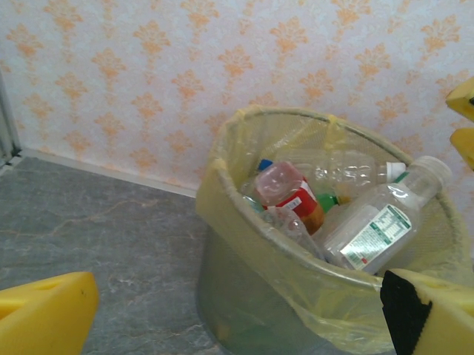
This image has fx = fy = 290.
how much further forward from the jaw tips to the red-labelled bottle at <290, 196>
(in millimetres)
approximately 215 millimetres
Could you work out how far sideways the hand has to go to line up with the red-labelled bottle at <290, 196> (millimetres)?
59 millimetres to the right
